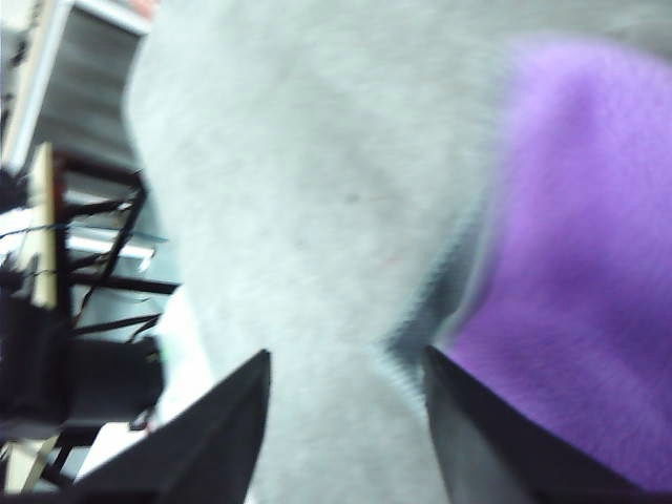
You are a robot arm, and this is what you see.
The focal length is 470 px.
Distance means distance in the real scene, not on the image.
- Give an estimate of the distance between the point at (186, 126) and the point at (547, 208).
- It comes to 35.5 centimeters.
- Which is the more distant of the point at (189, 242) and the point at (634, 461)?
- Farther: the point at (189, 242)
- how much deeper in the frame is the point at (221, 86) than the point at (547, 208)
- Approximately 23.1 centimeters.
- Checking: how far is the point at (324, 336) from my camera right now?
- 22.5 centimeters from the camera.
